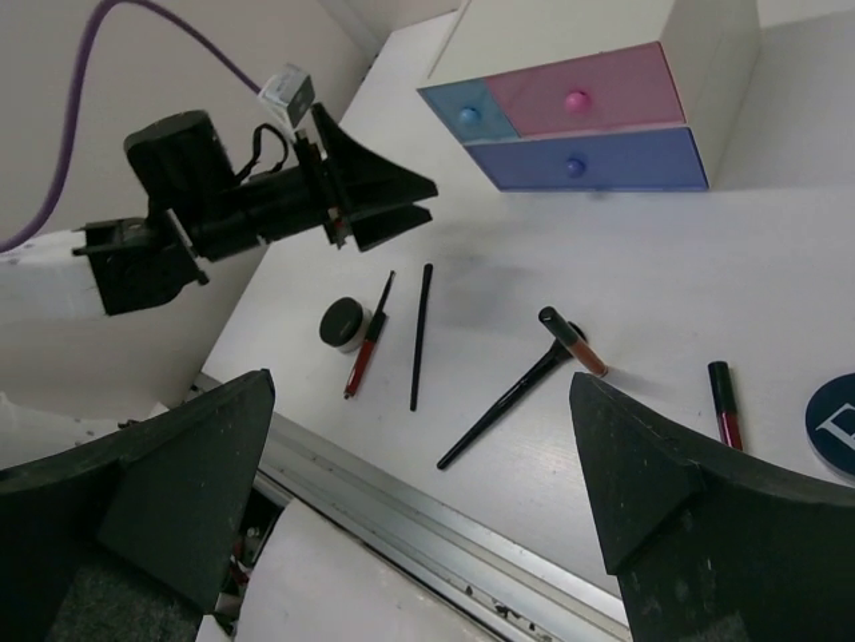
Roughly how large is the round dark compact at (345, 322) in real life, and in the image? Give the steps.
Physical size ≈ 5.9 cm
Endpoints: (334, 346), (356, 301)
Apparent size = sqrt((356 - 334)^2 + (346 - 301)^2) = 50 px
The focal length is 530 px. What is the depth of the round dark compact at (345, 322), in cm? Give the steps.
Depth = focal length * physical size / apparent size = 530 * 5.9 / 50 = 62.5 cm
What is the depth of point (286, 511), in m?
0.552
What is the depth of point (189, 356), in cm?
85.9
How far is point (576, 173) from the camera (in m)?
0.498
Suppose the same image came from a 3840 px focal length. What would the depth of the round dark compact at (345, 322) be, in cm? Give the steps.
Depth = focal length * physical size / apparent size = 3840 * 5.9 / 50 = 453.1 cm
